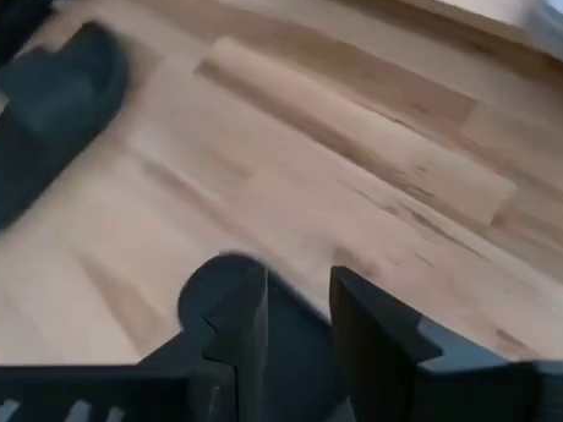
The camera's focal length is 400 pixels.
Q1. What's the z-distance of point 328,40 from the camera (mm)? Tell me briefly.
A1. Measured from the camera, point 328,40 is 344 mm away.

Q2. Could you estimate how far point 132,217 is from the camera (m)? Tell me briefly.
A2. In camera coordinates, point 132,217 has a depth of 0.339 m.

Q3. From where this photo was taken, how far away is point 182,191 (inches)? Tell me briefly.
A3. From the lens, point 182,191 is about 13.2 in away.

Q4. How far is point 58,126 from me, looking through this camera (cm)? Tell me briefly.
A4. Measured from the camera, point 58,126 is 33.8 cm away.

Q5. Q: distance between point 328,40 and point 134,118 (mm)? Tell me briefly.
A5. Measured in 3D, the distance from point 328,40 to point 134,118 is 192 mm.

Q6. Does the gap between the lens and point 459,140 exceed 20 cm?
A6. yes

